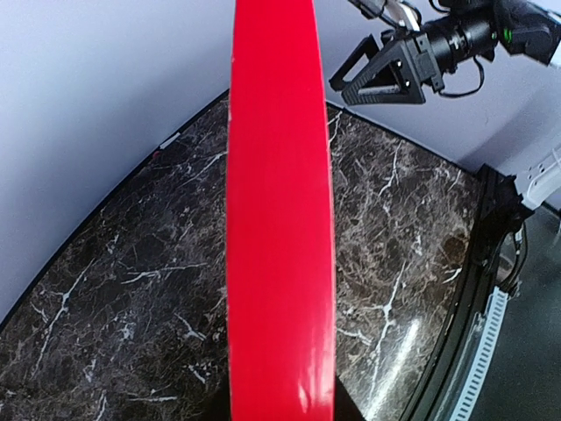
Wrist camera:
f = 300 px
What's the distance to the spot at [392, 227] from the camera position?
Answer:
22.0 inches.
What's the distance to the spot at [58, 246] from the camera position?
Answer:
21.2 inches.
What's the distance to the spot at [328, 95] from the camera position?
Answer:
30.4 inches.
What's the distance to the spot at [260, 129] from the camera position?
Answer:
2.6 inches.
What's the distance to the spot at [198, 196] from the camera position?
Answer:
23.7 inches.
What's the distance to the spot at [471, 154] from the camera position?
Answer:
26.5 inches.
